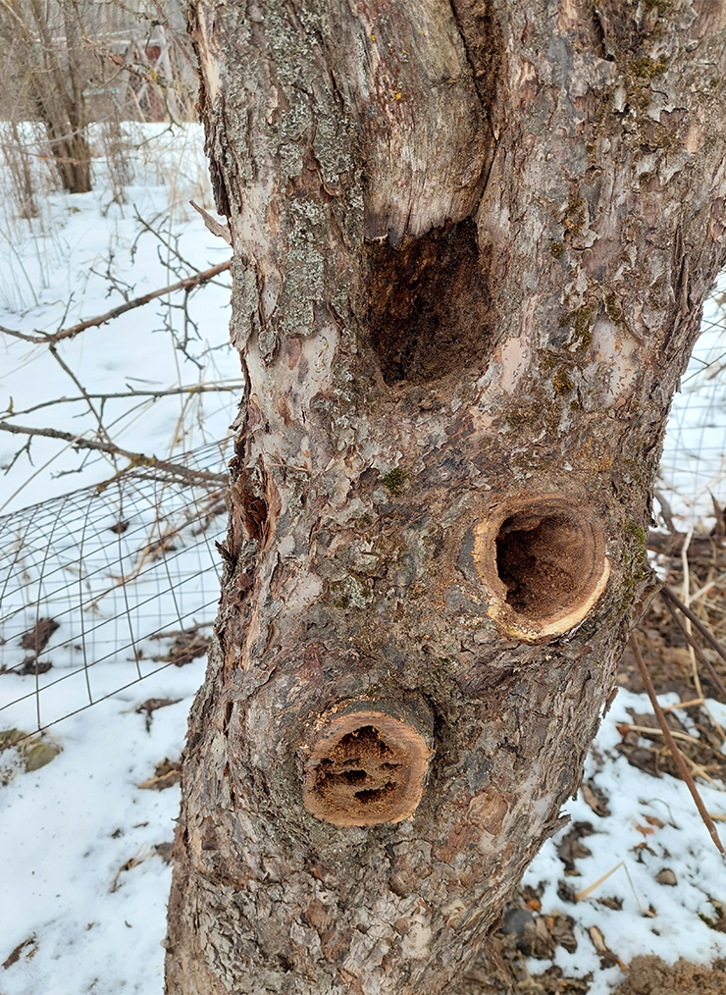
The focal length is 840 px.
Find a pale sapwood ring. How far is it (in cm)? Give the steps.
Position in the image: (541, 564)
Endpoints: (532, 642), (548, 495)
Apparent size = sqrt((548 - 532)^2 + (642 - 495)^2) = 148 px
True size ≈ 8.3 cm
Depth = focal length * true size / apparent size = 840 * 8.3 / 148 = 47.1 cm
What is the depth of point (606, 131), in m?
0.437
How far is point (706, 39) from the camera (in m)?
0.423
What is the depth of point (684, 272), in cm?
46.2
